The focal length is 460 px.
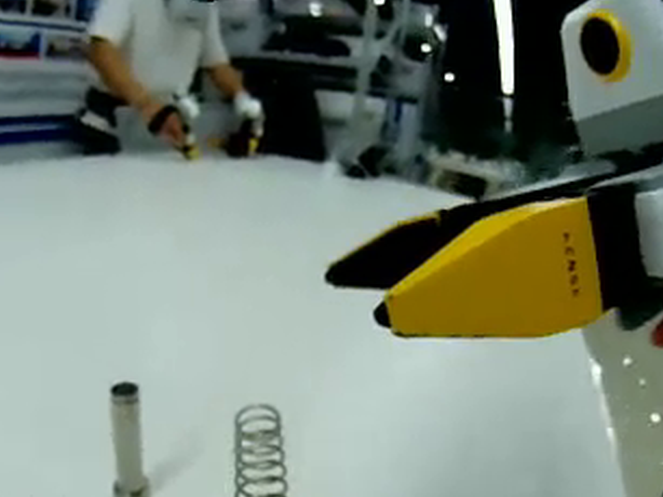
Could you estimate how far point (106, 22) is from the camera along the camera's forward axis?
45.40 inches

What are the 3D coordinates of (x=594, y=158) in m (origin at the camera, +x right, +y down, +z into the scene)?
(0.115, -0.041, 0.173)

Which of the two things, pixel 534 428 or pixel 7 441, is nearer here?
pixel 7 441

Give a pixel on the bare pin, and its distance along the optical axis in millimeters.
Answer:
(128, 444), 155 millimeters

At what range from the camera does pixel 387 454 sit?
0.767 ft

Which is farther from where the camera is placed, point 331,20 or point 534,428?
point 331,20

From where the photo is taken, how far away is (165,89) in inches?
55.55

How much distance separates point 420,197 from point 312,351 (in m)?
1.054

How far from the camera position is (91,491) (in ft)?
0.527

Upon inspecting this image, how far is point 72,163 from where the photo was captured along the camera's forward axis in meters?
1.013

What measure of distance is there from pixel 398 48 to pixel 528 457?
346.5 cm

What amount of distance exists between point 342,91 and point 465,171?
7.255ft

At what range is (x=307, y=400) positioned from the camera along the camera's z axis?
10.60 inches

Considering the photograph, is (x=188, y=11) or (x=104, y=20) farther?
(x=188, y=11)

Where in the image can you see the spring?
(262,472)

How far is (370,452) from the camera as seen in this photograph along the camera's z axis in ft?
0.765

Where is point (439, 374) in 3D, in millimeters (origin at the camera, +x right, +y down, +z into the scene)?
(84, 93, 333)

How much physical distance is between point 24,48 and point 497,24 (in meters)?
4.744

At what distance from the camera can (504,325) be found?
0.095 meters
